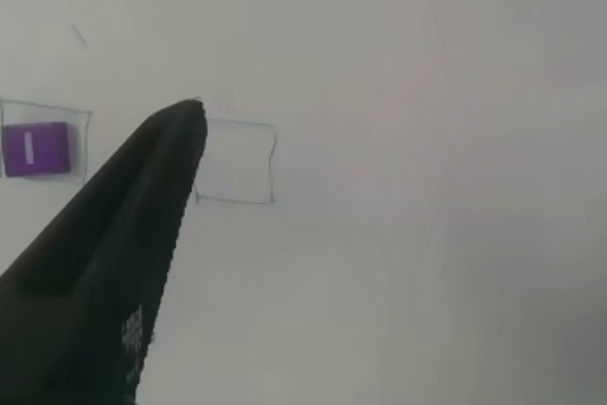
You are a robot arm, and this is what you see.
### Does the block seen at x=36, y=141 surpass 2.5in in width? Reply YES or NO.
NO.

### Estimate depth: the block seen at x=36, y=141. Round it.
13in.

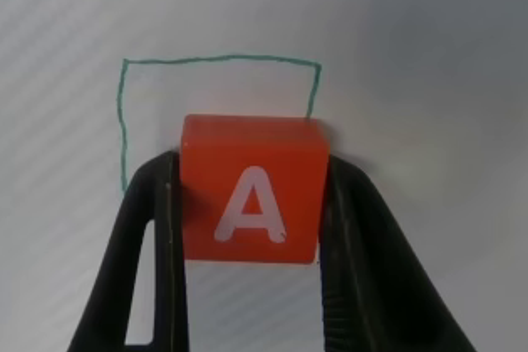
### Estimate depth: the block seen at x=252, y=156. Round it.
4in.

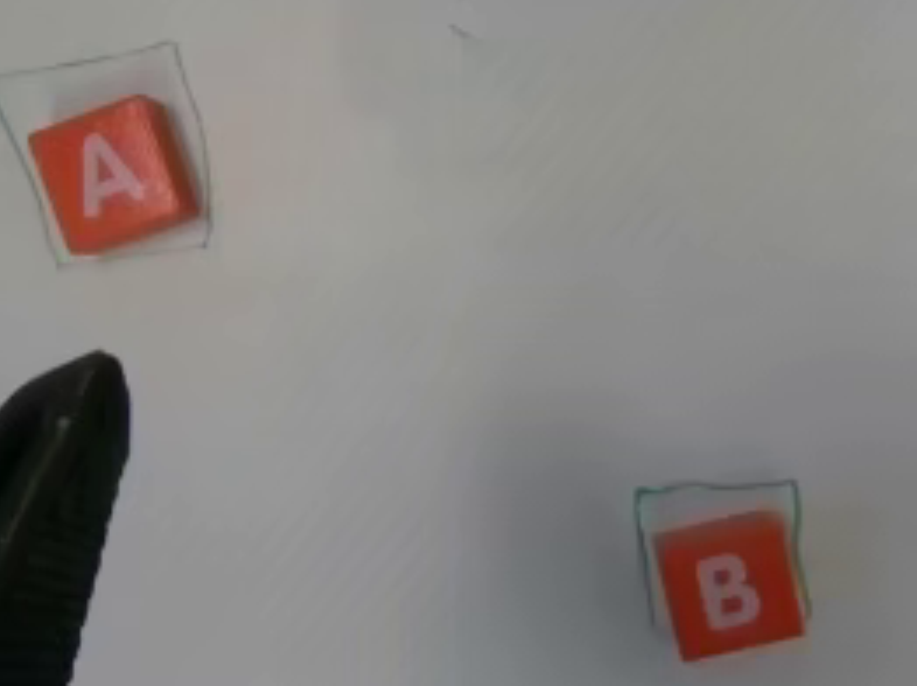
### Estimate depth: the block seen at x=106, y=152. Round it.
10in.

